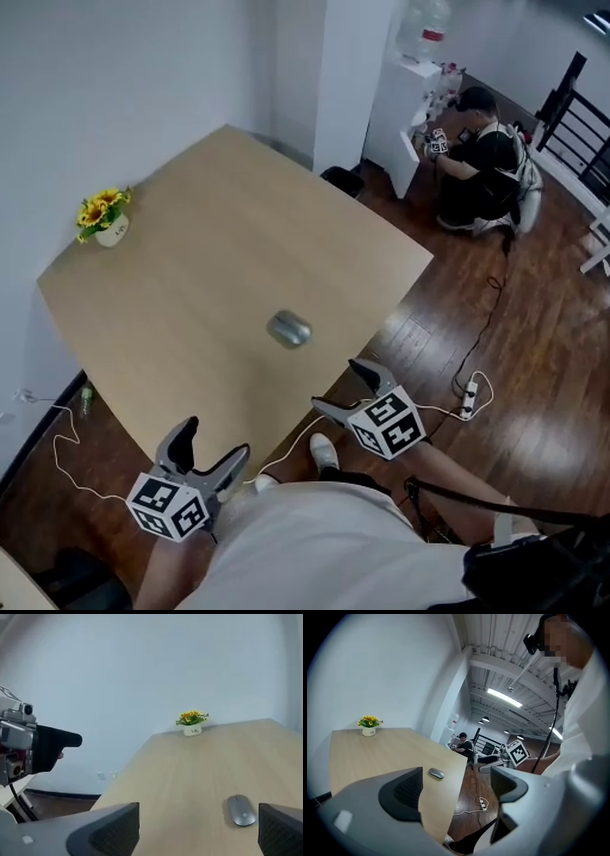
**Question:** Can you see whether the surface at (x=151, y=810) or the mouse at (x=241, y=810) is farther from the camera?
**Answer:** the surface at (x=151, y=810)

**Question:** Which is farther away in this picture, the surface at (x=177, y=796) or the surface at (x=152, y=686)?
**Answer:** the surface at (x=152, y=686)

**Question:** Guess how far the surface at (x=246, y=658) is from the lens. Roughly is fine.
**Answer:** 739 mm

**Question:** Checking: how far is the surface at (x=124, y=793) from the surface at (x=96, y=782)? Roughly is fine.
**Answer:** 1271 mm

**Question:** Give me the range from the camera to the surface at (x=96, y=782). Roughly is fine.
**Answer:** 1630 mm

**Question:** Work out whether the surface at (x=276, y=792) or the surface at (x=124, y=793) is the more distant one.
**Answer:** the surface at (x=124, y=793)

